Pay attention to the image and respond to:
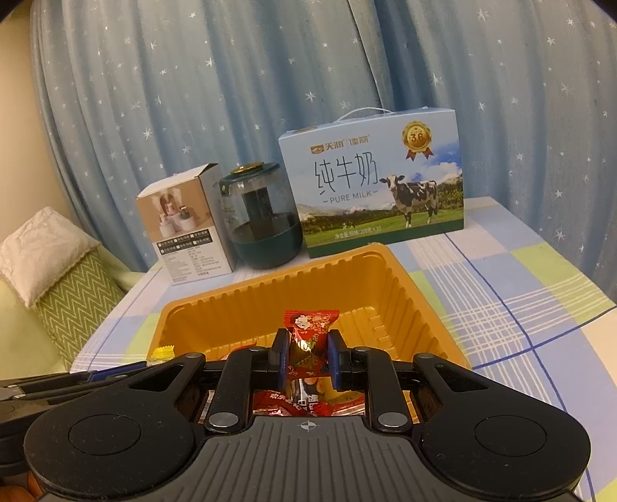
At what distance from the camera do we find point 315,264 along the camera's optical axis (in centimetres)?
31.4

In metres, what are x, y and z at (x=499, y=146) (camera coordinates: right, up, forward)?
(0.424, 0.267, 0.494)

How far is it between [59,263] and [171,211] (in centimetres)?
80.8

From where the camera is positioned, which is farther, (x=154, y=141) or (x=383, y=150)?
(x=154, y=141)

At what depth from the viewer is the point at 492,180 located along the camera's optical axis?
21.38 inches

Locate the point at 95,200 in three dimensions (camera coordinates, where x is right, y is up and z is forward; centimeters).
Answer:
(-97.9, 30.9, 104.4)

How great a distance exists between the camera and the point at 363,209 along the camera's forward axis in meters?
0.432

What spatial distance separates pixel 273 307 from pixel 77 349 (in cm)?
101.2

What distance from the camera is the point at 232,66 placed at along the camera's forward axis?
592mm

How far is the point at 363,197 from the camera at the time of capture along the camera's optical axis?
423mm

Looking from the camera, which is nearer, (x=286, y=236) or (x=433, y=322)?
(x=433, y=322)

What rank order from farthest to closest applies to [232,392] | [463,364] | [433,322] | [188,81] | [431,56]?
[188,81] > [431,56] > [433,322] > [463,364] > [232,392]

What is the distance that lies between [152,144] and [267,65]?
46.5 cm

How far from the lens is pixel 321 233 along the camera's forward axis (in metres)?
0.454

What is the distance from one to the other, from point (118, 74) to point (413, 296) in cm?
109.0

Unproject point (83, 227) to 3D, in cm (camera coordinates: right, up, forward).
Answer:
(-112.8, 20.2, 112.8)

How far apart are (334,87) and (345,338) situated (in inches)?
18.54

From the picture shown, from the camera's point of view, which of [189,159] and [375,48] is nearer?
[375,48]

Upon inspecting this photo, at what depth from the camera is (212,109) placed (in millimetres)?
673

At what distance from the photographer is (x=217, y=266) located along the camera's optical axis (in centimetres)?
49.4

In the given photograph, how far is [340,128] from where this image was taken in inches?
14.75

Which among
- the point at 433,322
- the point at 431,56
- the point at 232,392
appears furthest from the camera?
the point at 431,56

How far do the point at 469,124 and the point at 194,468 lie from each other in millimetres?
684
